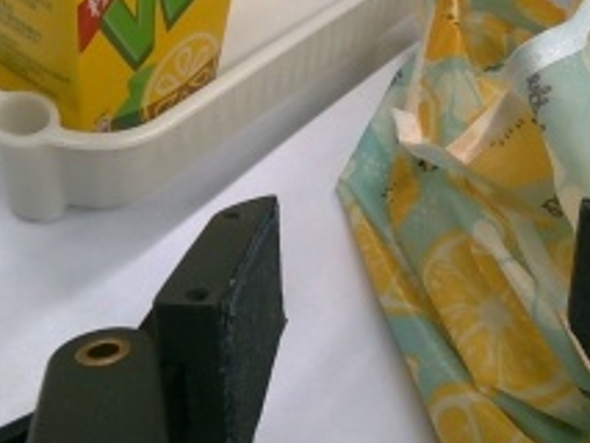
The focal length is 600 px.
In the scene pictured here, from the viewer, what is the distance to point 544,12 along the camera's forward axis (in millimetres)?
240

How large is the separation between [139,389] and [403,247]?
0.13 m

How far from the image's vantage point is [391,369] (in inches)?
7.12

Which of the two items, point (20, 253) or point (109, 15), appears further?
point (20, 253)

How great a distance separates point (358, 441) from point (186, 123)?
0.330ft

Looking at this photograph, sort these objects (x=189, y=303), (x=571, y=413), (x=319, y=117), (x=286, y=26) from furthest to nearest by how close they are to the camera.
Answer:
(x=286, y=26)
(x=319, y=117)
(x=571, y=413)
(x=189, y=303)

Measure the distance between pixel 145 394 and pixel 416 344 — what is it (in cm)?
11.6

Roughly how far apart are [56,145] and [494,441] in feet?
0.43

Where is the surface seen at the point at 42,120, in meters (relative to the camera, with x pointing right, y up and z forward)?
(-0.062, 0.025, 0.160)

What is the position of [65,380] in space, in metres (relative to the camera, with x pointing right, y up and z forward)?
(-0.025, -0.018, 0.069)

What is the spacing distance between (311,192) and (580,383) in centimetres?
10.8

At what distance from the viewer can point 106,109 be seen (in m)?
0.17

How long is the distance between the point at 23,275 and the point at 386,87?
0.499ft

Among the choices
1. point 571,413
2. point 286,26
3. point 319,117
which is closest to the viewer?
point 571,413

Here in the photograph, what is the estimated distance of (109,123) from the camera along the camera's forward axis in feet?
0.58

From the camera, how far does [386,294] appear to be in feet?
0.60

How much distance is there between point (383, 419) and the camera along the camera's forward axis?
17.2 centimetres

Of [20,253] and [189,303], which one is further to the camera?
[20,253]

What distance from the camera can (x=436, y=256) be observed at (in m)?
0.17

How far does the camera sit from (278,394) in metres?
0.17

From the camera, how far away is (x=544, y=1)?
0.24m

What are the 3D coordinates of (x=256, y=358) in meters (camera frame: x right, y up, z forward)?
(-0.005, -0.020, 0.088)

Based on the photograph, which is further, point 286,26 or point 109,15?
point 286,26
